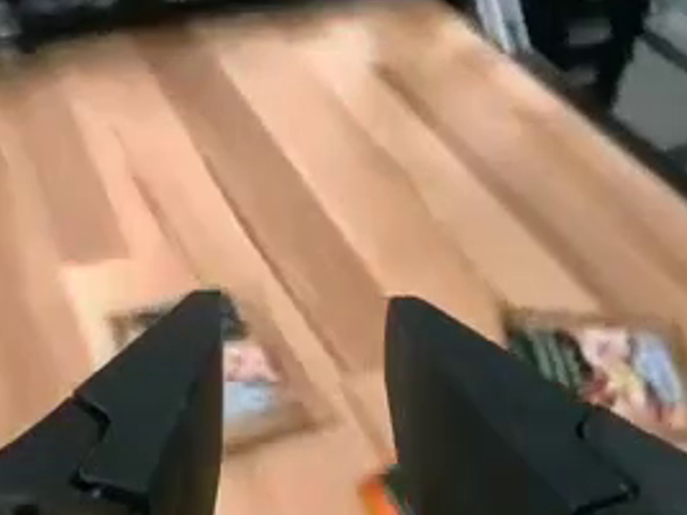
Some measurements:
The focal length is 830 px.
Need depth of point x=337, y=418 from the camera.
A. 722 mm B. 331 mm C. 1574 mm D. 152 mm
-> B.
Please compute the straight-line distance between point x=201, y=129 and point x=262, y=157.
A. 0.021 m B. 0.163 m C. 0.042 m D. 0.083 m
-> C.
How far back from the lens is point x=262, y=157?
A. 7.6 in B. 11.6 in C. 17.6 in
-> C.
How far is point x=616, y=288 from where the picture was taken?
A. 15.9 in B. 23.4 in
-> A.
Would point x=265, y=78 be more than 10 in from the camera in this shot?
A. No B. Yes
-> B.
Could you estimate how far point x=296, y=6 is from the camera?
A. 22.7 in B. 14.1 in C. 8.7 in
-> A.
